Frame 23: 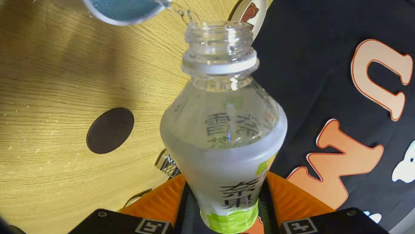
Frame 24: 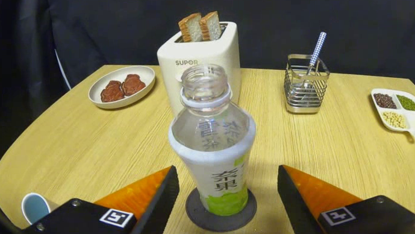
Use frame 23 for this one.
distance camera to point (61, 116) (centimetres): 20.2
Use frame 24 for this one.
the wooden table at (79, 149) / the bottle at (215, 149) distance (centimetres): 36.8
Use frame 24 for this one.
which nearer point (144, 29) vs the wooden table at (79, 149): wooden table at (79, 149)
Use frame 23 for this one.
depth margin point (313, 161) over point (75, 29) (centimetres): 40.7
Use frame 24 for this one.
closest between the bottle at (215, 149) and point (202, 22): bottle at (215, 149)
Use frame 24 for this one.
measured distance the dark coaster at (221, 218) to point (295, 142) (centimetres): 17.7
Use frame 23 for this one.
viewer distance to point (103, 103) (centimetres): 26.3
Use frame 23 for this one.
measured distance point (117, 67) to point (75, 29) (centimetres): 10.0
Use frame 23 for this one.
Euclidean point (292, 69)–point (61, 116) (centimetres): 63.6
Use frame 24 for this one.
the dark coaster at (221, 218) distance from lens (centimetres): 21.0
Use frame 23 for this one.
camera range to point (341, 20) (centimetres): 53.3
